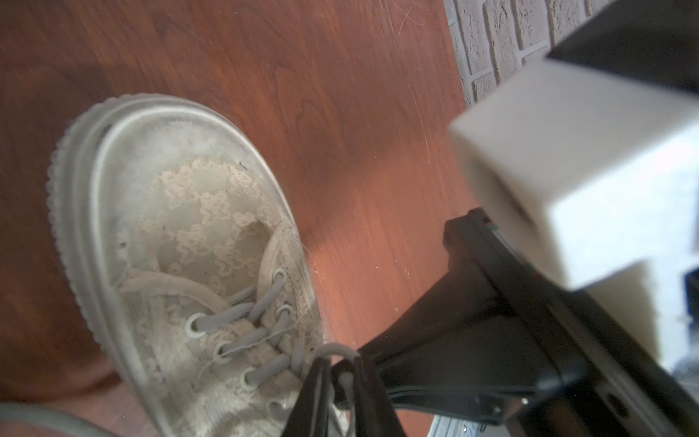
**Question:** Estimate the distance from the camera to the surface at <390, 61>. (Unit: m) Round it. Reply in plain English.
**Answer:** Relative to the camera, the surface at <390, 61> sits at a depth of 0.31 metres.

**Question:** Estimate the distance from the camera to the surface at <405, 333>. (Unit: m) Round it. Reply in plain English.
**Answer:** Relative to the camera, the surface at <405, 333> sits at a depth of 0.10 metres.

**Question:** Estimate the distance from the camera to the surface at <206, 123>. (Unit: m) Round it. Reply in plain English.
**Answer:** Relative to the camera, the surface at <206, 123> sits at a depth of 0.11 metres.

